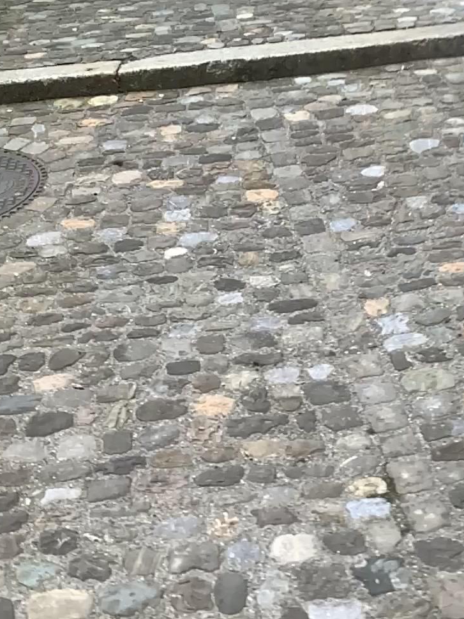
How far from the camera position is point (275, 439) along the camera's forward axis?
2.17m

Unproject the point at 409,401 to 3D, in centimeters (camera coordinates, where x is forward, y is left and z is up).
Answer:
(224, -39, -20)

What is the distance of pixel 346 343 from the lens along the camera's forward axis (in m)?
2.45

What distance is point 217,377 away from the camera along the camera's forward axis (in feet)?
7.80

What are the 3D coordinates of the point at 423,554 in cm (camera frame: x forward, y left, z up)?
(186, -35, -45)

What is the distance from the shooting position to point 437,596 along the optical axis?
1.77 meters

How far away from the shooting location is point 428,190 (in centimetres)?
308

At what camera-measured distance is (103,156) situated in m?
3.53

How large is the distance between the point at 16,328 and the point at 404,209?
117 cm

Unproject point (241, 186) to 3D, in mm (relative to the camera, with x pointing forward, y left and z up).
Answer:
(3238, -31, 392)

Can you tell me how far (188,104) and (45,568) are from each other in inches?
92.1

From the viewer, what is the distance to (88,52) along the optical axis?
4368mm

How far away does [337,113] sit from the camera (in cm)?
366

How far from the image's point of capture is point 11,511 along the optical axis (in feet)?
6.68
